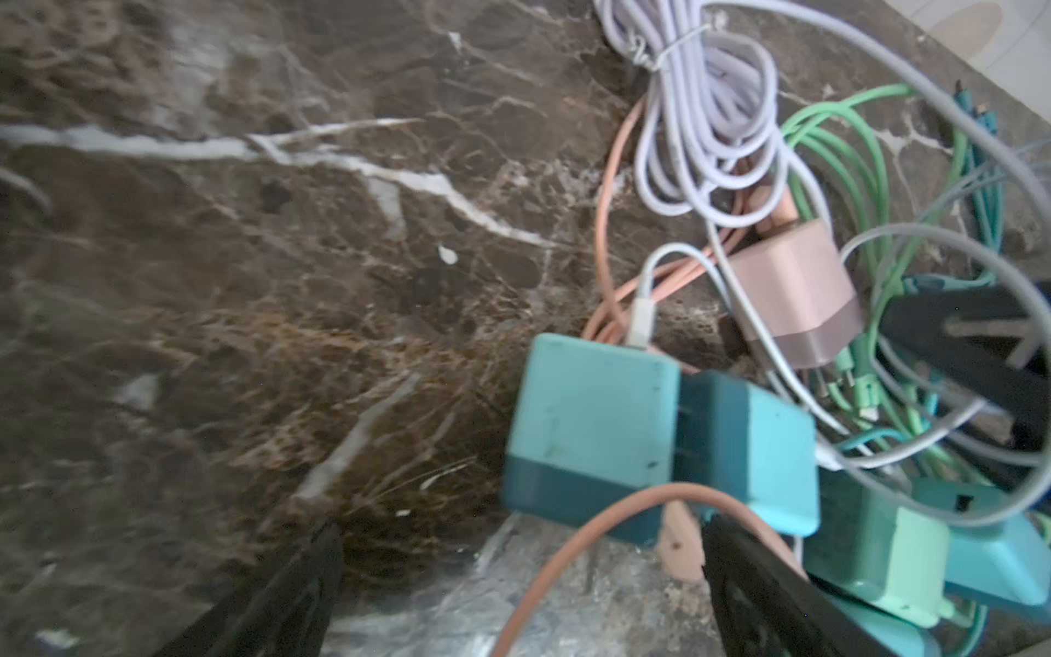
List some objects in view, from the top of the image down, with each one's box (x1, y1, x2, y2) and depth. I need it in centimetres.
1. white cable: [599, 0, 1051, 235], 14.2 cm
2. green cable: [782, 84, 913, 435], 17.5 cm
3. orange cable: [581, 99, 748, 344], 13.3 cm
4. white cable: [637, 243, 732, 310], 12.6 cm
5. teal charger: [502, 334, 680, 546], 9.4 cm
6. green charger: [804, 471, 951, 628], 12.7 cm

